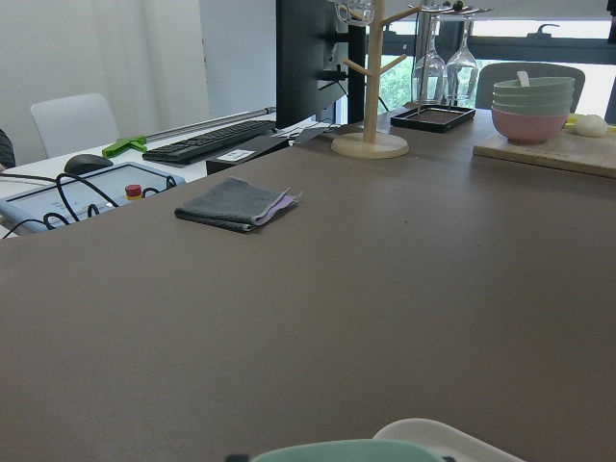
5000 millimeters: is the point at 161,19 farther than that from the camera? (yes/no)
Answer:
no
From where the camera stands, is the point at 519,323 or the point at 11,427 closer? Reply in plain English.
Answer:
The point at 11,427 is closest.
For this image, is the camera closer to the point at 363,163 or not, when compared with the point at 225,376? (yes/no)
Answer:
no
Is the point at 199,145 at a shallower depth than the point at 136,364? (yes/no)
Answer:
no
